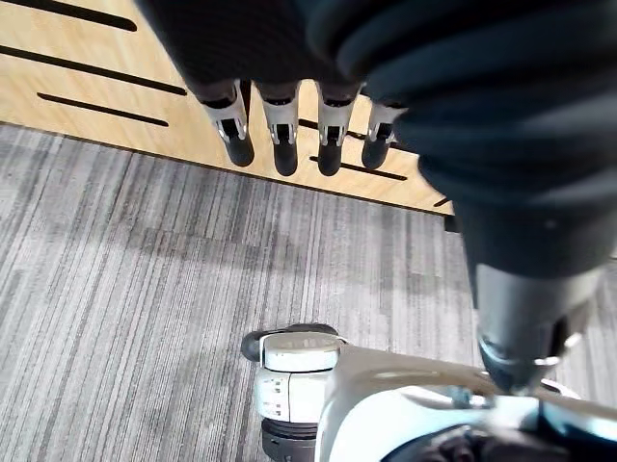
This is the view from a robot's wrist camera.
Prompt: quick check: the point at 164,166 or the point at 577,323 closer to cam?
Response: The point at 577,323.

Prompt: From where this photo was taken, how far away is the point at 517,66 in cm?
Response: 4.2 cm.

Prompt: What's the camera depth reading for the point at 55,208 in cm?
Response: 59.4 cm.

Prompt: I'd like the distance from the camera to the point at 296,61. Measure in cm.
Response: 7.4 cm.

Prompt: Checking: how far is the point at 213,257 from my camera right now in cm?
Response: 63.3 cm.

Prompt: Is the point at 308,218 nearer than 40 cm to the camera or not? Yes or no?
Response: No.

Prompt: Please compute the straight-line distance between the point at 296,61 and the point at 577,323. Measure in cm.
Response: 9.6 cm.

Prompt: How much is the distance from the point at 213,257 to the point at 517,66 in cm?
Response: 64.6 cm.

